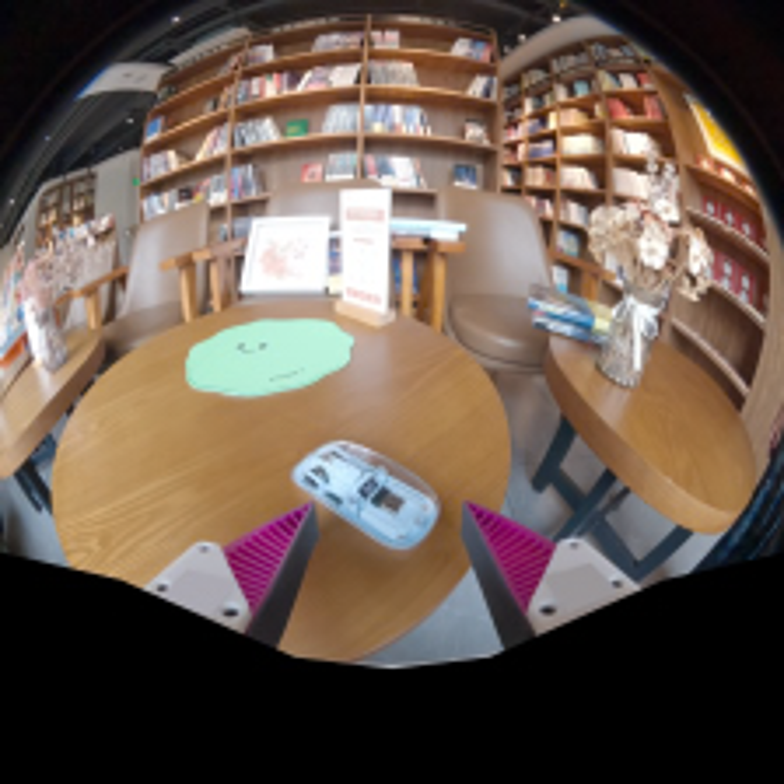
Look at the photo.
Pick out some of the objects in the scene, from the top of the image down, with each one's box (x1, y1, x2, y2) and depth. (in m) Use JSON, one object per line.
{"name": "book", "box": [301, 161, 326, 182], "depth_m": 1.677}
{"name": "book", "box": [452, 164, 480, 189], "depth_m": 1.631}
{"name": "brown leather chair", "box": [438, 186, 553, 374], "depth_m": 1.016}
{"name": "white sign stand", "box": [336, 189, 396, 326], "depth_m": 0.414}
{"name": "brown leather chair", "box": [74, 203, 210, 360], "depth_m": 0.953}
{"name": "white framed picture", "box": [242, 217, 329, 294], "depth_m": 0.937}
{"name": "book", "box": [556, 228, 581, 259], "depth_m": 2.404}
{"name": "book", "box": [550, 266, 570, 294], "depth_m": 2.646}
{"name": "glass vase", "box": [598, 280, 668, 388], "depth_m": 0.323}
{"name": "book", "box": [532, 312, 606, 346], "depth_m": 0.514}
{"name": "green mouse pad", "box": [186, 318, 354, 396], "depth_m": 0.394}

